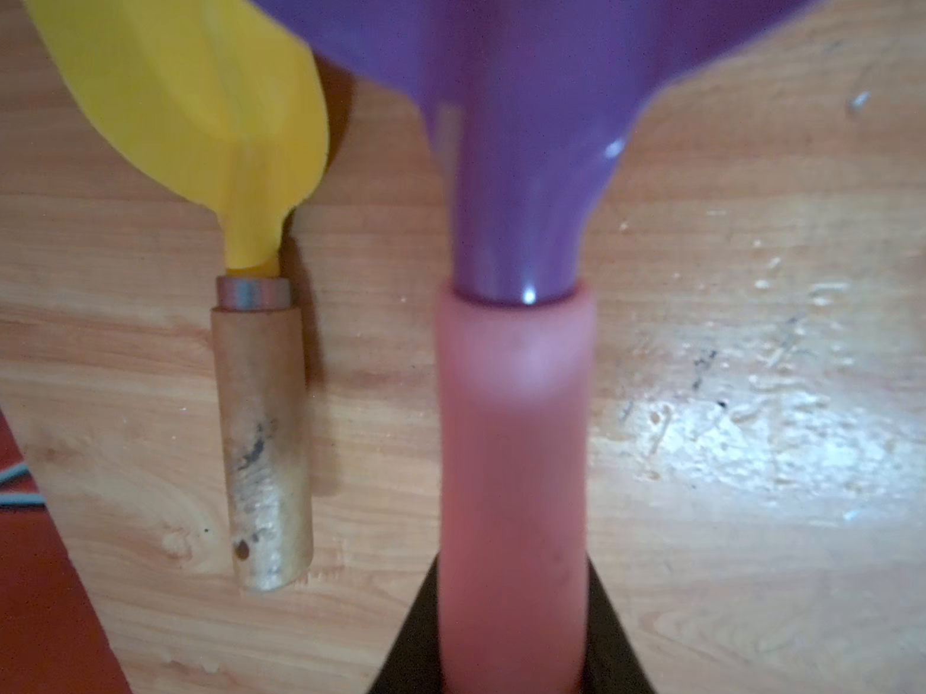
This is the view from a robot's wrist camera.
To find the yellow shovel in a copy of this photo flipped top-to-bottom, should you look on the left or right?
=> Left
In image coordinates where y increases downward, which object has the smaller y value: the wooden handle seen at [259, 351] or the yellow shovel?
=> The yellow shovel
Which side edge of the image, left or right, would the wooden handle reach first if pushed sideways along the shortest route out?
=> Left
